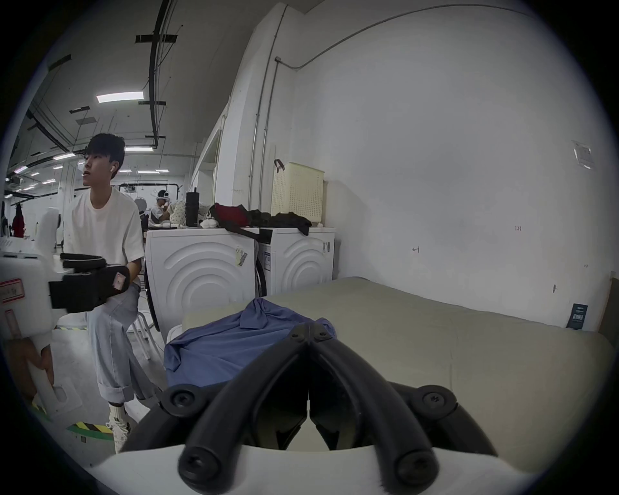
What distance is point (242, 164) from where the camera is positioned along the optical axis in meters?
1.66

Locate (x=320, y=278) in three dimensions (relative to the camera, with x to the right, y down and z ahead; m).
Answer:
(0.082, 0.224, 1.323)

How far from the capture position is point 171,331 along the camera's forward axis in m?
0.56

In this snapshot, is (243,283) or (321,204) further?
(321,204)

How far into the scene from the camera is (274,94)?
168.9 cm

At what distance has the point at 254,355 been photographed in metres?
0.45

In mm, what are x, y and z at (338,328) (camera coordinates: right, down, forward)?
(106, 291, 615)

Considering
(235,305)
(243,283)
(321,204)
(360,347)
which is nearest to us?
(360,347)

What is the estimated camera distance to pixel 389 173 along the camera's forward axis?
1.13 metres

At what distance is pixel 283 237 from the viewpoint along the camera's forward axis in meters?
1.06

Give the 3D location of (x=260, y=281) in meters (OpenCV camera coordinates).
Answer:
(-0.293, 0.206, 1.063)

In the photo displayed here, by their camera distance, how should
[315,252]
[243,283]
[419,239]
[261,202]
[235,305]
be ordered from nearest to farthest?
1. [235,305]
2. [243,283]
3. [419,239]
4. [315,252]
5. [261,202]

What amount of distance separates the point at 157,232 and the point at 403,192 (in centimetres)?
138.6

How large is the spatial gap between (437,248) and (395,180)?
0.53 meters

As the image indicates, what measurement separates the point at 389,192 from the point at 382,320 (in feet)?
2.84

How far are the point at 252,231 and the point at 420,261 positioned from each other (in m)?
1.01

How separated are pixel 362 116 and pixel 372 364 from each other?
1.64 metres

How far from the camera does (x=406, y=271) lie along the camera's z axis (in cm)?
107.9

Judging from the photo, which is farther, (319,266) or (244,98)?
(244,98)

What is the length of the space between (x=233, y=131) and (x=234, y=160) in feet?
1.53

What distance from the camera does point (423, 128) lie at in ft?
2.90

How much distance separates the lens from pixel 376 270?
49.51 inches
